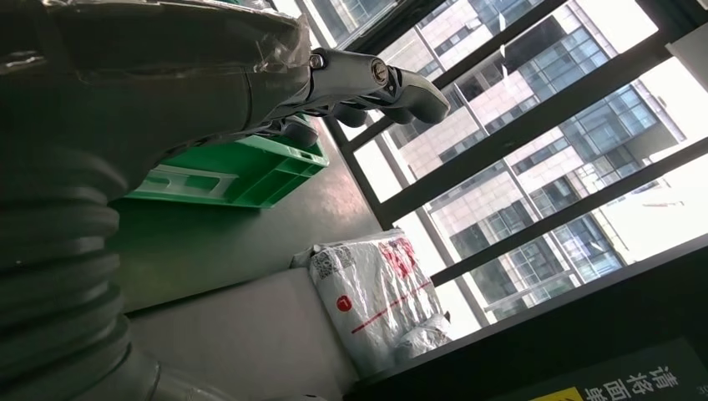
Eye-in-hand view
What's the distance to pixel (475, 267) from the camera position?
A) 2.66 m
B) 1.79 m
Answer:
A
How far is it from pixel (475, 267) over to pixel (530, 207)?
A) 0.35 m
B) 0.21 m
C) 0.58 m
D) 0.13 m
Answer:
C
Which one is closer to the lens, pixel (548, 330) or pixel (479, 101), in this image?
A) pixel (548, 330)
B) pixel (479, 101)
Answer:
A
